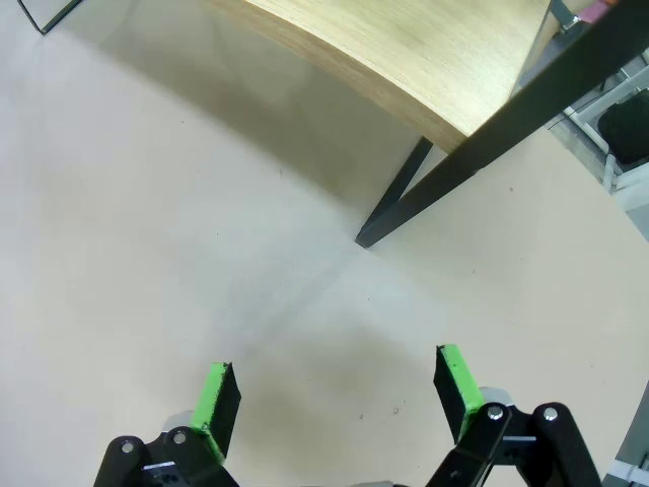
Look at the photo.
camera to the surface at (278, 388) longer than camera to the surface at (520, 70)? Yes
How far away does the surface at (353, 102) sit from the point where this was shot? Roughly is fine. Approx. 11 inches
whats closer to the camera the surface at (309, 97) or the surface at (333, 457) The surface at (333, 457)
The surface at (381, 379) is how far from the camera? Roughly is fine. Approx. 10 inches
